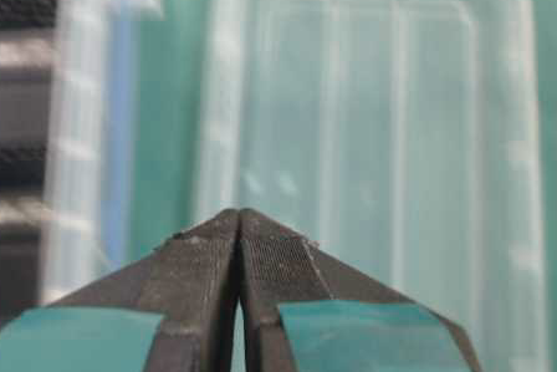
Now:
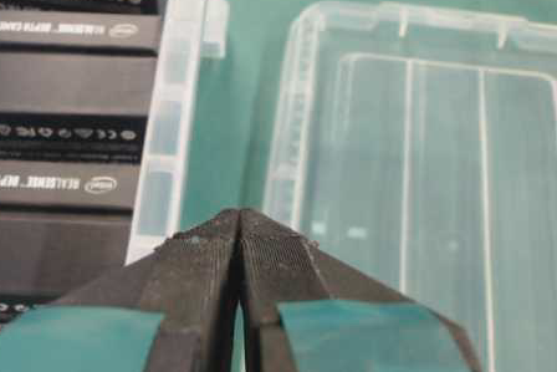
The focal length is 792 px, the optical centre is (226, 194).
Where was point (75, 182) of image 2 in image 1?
[14, 209]
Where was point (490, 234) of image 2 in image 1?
[403, 178]
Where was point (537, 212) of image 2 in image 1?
[448, 153]
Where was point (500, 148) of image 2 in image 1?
[419, 91]
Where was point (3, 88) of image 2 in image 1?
out of view
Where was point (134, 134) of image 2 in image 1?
hidden
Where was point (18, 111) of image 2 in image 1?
out of view
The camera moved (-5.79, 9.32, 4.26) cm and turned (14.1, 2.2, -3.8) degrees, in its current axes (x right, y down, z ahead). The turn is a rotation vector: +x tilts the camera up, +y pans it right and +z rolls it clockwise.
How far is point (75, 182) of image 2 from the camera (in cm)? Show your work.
Same point in image 1: (14, 209)
Lens distortion: small
Without the rotation = (14, 209) rotated by (-14.1, -2.2, 3.8) degrees = (-34, 394)
Parallax in y = 394 - 182 = 212 px
Pixels from centre = 394 - 194 = 200 px
Depth = (focal length * move down - pixels from centre * move ahead) / parallax = (792 * 9.32 - 200 * 4.26) / 212 = (7381.44 - 852) / 212 = 6529.44 / 212 = 30.8 cm
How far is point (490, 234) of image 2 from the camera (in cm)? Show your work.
Same point in image 1: (403, 178)
Lens distortion: small
Without the rotation = (403, 178) rotated by (-14.1, -2.2, 3.8) degrees = (370, 386)
Parallax in y = 386 - 234 = 152 px
Pixels from centre = 386 - 194 = 192 px
Depth = (focal length * move down - pixels from centre * move ahead) / parallax = (792 * 9.32 - 192 * 4.26) / 152 = (7381.44 - 817.92) / 152 = 6563.52 / 152 = 43.2 cm
